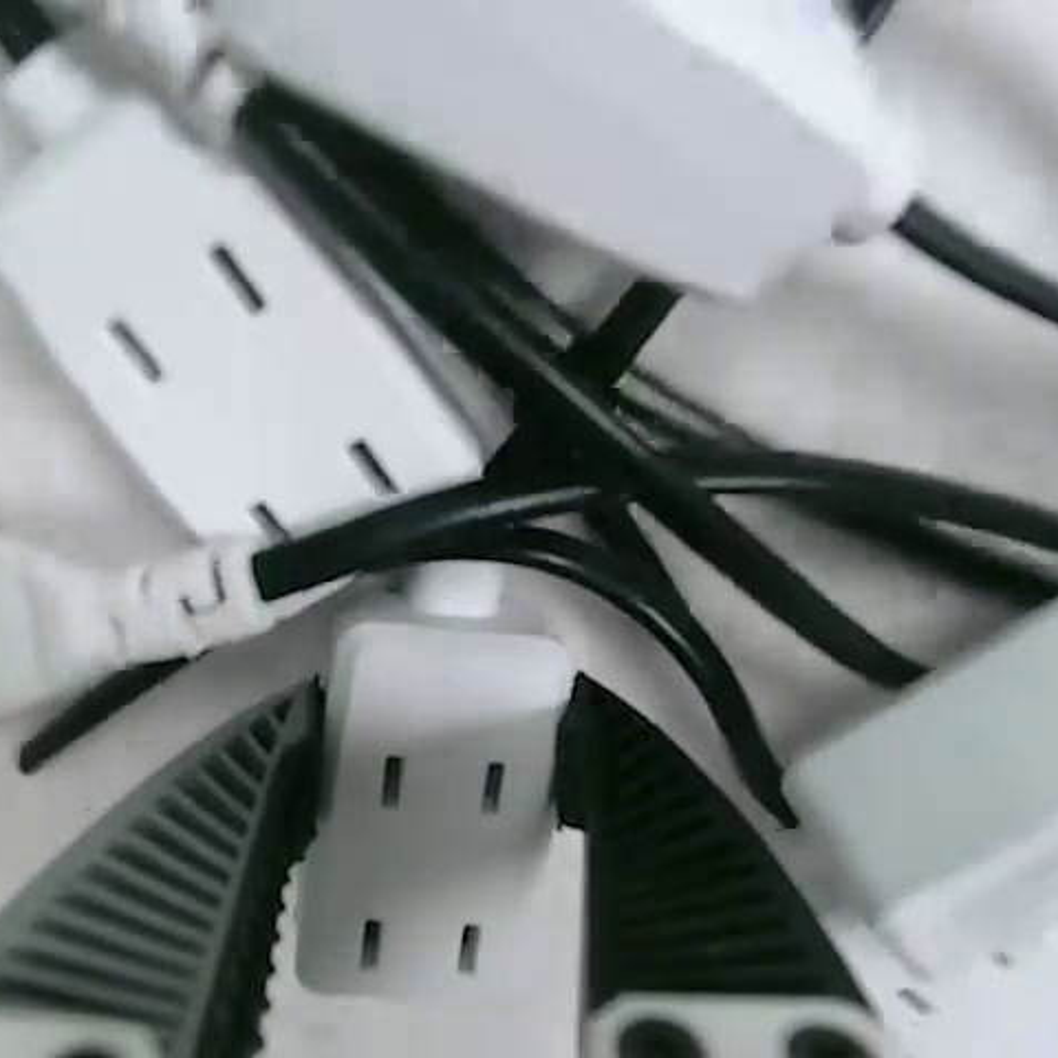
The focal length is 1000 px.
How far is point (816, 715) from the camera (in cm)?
13.9
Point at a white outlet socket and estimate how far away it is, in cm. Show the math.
Location: (430, 880)
Edge pixels: (327, 802), (557, 829)
Size in pixels = sqrt((557 - 327)^2 + (829 - 802)^2) = 232 px
Real size ≈ 2.8 cm
Depth = focal length * real size / size in pixels = 1000 * 2.8 / 232 = 12.1 cm
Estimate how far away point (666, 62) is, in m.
0.086
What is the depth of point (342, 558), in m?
0.112
